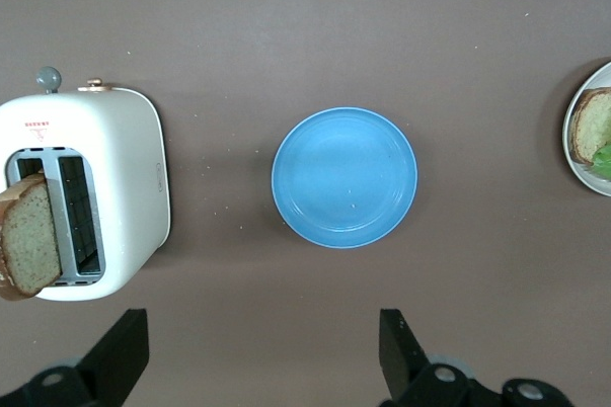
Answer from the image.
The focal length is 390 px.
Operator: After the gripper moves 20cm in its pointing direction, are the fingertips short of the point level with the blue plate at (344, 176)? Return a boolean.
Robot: true
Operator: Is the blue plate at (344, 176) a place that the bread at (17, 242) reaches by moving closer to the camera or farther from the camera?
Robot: farther
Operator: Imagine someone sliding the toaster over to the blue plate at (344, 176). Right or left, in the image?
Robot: right
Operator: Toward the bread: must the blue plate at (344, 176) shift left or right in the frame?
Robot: left
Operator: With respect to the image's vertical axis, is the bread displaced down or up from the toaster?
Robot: down
